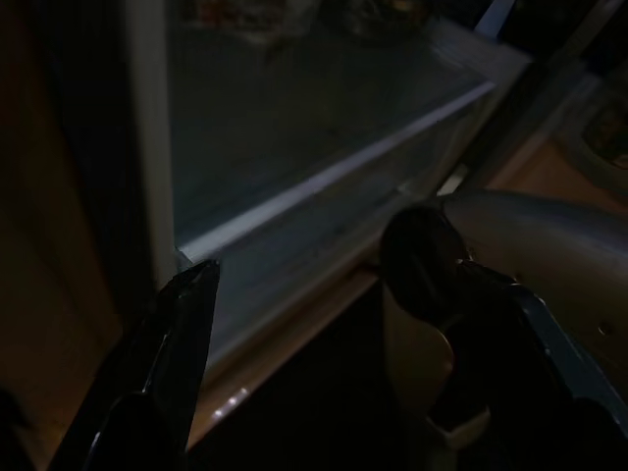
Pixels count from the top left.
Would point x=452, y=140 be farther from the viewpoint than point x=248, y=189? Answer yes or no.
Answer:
yes
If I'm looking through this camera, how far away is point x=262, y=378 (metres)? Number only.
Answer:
0.519
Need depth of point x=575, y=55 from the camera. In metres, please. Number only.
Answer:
0.460
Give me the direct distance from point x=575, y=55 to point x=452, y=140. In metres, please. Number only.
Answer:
0.180
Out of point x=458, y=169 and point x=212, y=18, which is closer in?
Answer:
point x=212, y=18
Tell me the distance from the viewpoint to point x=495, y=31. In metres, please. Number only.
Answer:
0.500
